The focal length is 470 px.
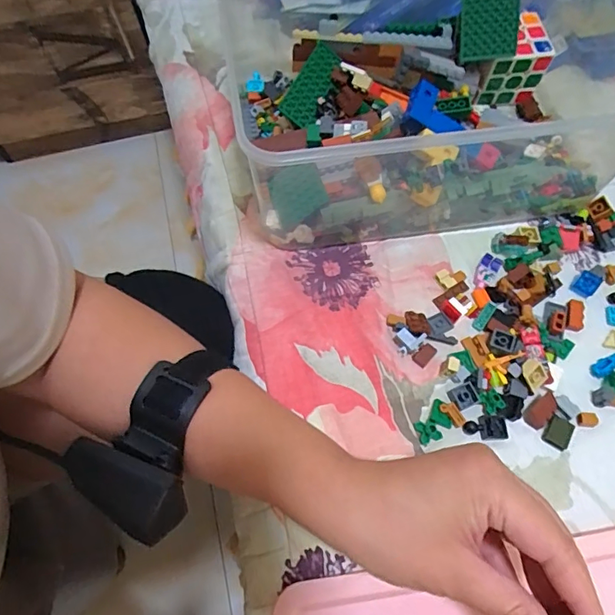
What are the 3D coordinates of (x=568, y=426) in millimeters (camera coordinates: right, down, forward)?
(181, 83, 324)

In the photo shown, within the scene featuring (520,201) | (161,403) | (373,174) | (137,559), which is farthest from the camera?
(137,559)

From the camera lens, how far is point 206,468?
26.3cm

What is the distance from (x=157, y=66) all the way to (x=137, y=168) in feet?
1.904

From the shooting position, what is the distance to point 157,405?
0.262m

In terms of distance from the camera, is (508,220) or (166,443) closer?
(166,443)

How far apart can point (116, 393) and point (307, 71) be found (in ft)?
1.072

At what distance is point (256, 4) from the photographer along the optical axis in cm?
55.0

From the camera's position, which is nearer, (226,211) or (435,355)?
(435,355)

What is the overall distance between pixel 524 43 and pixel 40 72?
898 millimetres

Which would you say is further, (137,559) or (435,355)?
(137,559)

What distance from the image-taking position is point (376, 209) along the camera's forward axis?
0.374 meters

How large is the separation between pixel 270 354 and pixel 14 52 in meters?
0.891

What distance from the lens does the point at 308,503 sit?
23.0cm

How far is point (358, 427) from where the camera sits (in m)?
0.328

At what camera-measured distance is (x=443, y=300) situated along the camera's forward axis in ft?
1.202

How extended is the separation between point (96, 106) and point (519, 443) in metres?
1.050

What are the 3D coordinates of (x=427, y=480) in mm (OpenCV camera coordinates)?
(56, 81, 217)

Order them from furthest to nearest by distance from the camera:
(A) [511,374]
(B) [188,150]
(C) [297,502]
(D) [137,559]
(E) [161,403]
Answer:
(D) [137,559]
(B) [188,150]
(A) [511,374]
(E) [161,403]
(C) [297,502]

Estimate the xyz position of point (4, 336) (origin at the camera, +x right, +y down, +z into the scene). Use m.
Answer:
(-0.154, 0.015, 0.237)

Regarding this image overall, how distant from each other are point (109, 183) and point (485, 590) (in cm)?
107.6

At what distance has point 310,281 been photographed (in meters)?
0.381

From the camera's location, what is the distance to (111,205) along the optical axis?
3.374 feet
